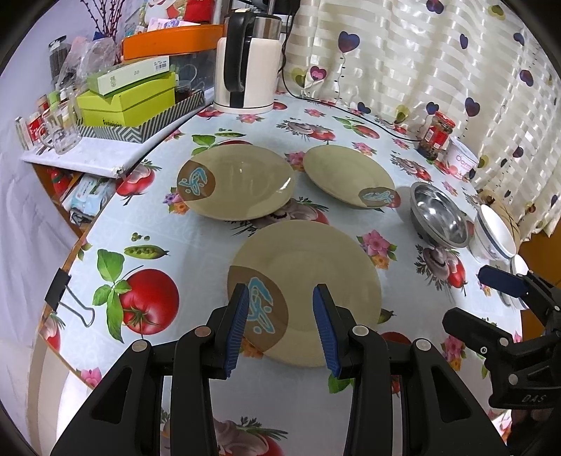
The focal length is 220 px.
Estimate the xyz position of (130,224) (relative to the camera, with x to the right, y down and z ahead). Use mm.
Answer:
(-178, -13, 215)

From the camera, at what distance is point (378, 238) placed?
25.5cm

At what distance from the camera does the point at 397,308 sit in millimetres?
201

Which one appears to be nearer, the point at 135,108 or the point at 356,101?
the point at 135,108

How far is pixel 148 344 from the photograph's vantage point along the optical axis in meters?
0.066

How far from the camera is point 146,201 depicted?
23.9cm

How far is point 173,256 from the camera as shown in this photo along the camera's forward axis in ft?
0.665

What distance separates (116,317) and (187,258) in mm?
99

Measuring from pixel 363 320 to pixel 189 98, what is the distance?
1.705 feet

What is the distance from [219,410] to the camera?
0.127m

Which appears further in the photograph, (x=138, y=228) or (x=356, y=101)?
(x=356, y=101)

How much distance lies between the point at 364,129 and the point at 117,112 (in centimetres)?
56.2

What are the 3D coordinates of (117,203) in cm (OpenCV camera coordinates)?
(-21.6, -4.3, 22.8)

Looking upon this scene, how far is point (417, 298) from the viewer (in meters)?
0.212

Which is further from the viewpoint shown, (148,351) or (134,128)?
(134,128)

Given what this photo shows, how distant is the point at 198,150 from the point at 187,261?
20.0 centimetres

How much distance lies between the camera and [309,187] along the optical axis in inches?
11.44

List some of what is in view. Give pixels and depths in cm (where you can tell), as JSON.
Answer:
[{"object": "kettle", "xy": [245, 67], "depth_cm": 32.4}, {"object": "steel bowl", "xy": [440, 218], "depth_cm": 29.2}, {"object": "white bowl", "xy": [493, 237]}]
